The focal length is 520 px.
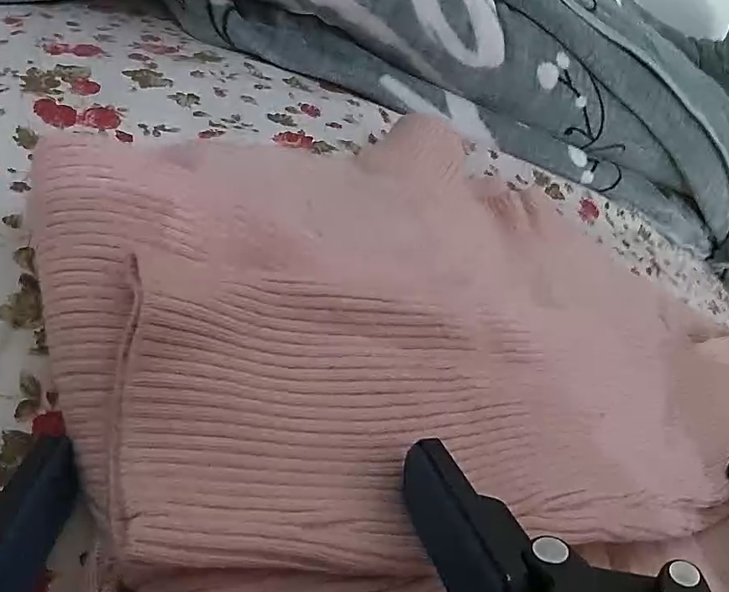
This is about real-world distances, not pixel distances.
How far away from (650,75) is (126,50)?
0.418 m

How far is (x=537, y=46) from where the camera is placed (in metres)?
0.348

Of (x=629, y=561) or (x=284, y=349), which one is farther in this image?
(x=629, y=561)

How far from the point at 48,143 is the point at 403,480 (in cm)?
12.9

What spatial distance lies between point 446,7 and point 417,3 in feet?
0.076

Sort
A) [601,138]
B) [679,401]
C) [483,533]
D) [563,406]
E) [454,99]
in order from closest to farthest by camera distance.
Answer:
[483,533], [563,406], [679,401], [454,99], [601,138]

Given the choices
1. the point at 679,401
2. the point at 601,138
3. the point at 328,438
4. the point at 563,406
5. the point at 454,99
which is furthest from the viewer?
the point at 601,138

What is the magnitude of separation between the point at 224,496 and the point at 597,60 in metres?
0.423

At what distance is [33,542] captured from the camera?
69 mm

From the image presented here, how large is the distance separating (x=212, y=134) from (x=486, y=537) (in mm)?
210

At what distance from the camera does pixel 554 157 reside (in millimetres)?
397

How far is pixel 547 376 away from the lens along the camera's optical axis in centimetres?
16.3

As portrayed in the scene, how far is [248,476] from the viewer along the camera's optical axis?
9.2cm

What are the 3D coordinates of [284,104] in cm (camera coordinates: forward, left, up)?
(27.9, 4.2, 10.9)

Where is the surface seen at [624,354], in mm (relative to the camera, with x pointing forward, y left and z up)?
(217, -122, -25)

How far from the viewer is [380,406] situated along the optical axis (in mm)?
121

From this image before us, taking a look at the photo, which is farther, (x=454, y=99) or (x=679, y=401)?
(x=454, y=99)

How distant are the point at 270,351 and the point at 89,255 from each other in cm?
4.8

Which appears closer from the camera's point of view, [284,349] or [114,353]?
[114,353]

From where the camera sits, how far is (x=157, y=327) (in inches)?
3.94

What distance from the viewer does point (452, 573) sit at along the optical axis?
8.4cm

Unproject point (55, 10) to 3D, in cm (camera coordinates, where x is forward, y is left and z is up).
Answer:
(26.2, 19.4, 19.8)

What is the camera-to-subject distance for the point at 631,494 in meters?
0.142
